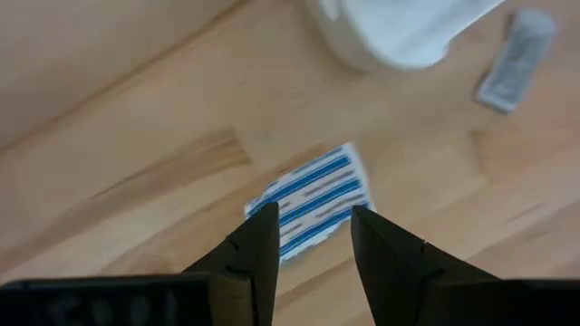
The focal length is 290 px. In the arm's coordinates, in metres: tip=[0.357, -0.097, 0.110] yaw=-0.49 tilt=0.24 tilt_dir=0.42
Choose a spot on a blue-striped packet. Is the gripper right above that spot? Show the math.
Blue-striped packet: pixel (317, 193)
Spot straight below the gripper: (287, 171)
Error right in the picture ≈ 0.020 m
Error up in the picture ≈ -0.014 m
Picture right, in the arm's axes = (cos(yaw), sin(yaw)) = (cos(-0.49), sin(-0.49)) = (0.882, -0.471)
Picture up, in the arm's axes = (-sin(yaw), cos(yaw)) = (0.471, 0.882)
Move = error right * picture right + error up * picture up = 0.020 * (0.882, -0.471) + (-0.014) * (0.471, 0.882) = (0.011, -0.022) m
Goal = tip + move = (0.357, -0.097) + (0.011, -0.022) = (0.368, -0.119) m
Length of the move = sqrt(0.011^2 + (-0.022)^2) = 0.025 m
Lined up (within 0.02 m)? 0.025 >= 0.02, so no
